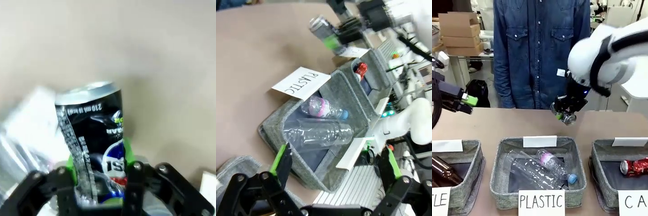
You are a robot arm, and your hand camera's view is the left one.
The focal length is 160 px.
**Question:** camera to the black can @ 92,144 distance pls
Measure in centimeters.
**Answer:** 10.4 centimeters

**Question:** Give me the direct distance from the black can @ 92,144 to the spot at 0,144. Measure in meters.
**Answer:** 0.337 meters

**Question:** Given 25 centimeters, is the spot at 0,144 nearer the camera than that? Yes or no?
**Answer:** no

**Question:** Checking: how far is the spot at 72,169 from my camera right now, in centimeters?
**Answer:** 10.6 centimeters

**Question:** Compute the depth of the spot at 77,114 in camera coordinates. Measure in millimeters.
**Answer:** 98 millimeters

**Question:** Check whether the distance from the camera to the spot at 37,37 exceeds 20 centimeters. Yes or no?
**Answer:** yes

